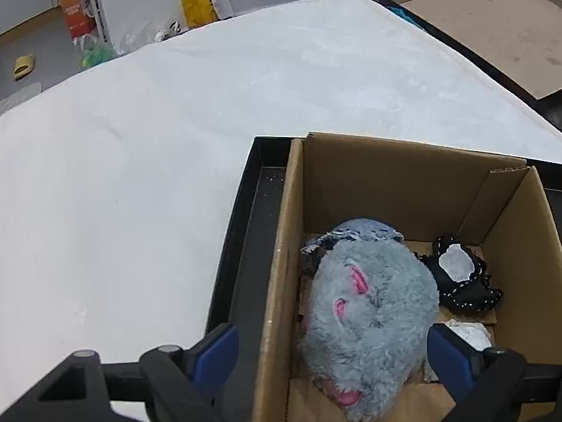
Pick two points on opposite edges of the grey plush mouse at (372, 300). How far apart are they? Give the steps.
Physical span: about 10.0 cm
Edge pixels: (343, 411), (389, 238)
Apparent span = sqrt((389 - 343)^2 + (411 - 238)^2) = 179 px
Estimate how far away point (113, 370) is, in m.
0.083
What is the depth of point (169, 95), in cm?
41.4
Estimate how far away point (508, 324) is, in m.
0.230
